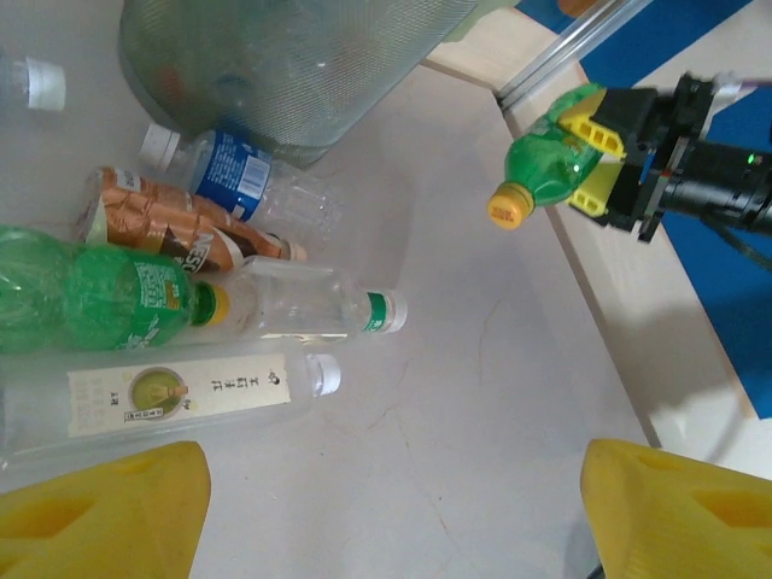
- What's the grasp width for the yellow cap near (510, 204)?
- 2.8cm
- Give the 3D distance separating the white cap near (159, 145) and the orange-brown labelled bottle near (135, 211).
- 7.5cm
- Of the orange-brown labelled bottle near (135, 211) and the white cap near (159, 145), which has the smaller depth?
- The orange-brown labelled bottle
